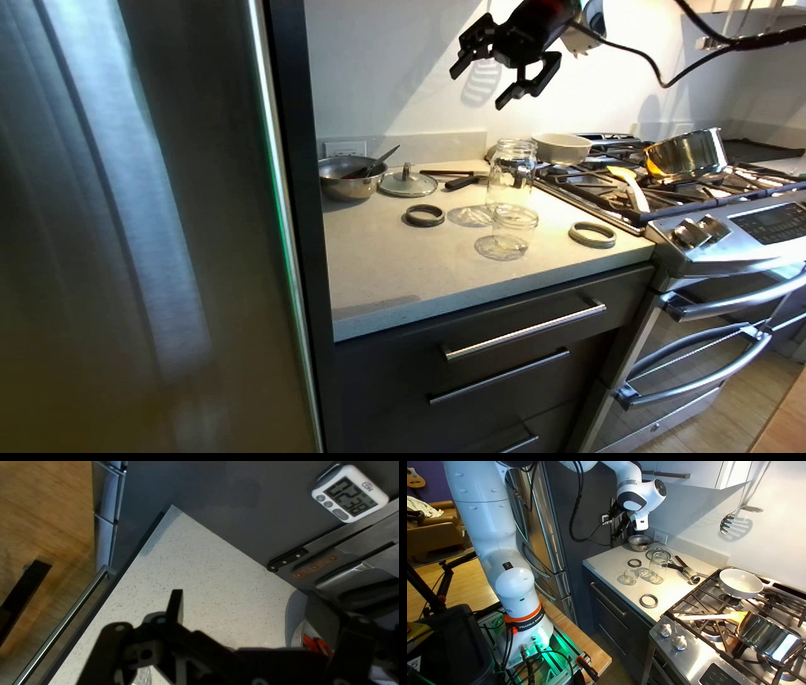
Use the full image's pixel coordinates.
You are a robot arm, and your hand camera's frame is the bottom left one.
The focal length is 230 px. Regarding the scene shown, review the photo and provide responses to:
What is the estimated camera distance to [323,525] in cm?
39.0

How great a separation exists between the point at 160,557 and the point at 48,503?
1148mm

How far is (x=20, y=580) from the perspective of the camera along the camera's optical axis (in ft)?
3.411

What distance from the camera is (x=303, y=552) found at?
44.3 cm

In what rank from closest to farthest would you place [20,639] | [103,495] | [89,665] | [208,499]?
[89,665], [208,499], [103,495], [20,639]

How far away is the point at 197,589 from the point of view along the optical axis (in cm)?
46.1

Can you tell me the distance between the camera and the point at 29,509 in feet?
3.931

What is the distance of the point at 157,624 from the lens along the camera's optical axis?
0.112m

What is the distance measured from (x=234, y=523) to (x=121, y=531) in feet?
1.327

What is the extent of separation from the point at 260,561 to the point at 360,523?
0.728ft

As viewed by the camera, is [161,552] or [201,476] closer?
[201,476]

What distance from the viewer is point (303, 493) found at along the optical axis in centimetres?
35.9

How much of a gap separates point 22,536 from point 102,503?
79.1 cm

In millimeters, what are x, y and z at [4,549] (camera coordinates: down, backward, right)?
(-115, -1101, -944)

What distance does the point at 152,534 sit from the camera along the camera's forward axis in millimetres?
461

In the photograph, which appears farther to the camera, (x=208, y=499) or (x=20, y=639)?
(x=20, y=639)

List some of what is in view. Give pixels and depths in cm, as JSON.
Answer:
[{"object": "dark panel", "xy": [202, 489], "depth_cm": 43.5}]

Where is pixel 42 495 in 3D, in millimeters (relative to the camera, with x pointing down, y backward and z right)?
(-426, -1245, -862)
